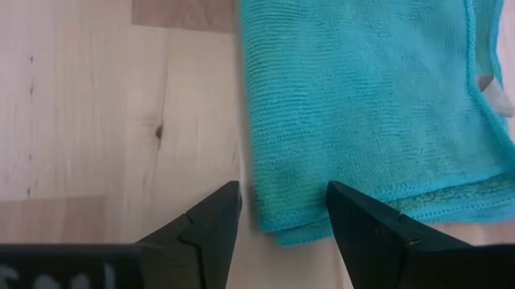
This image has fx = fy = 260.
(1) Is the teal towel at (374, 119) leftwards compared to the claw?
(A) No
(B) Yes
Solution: (A) No
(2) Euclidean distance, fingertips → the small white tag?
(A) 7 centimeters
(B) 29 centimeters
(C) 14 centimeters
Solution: (C) 14 centimeters
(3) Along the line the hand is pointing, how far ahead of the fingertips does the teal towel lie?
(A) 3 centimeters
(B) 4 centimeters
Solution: (A) 3 centimeters
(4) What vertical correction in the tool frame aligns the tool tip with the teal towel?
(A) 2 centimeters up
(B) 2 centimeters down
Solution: (A) 2 centimeters up
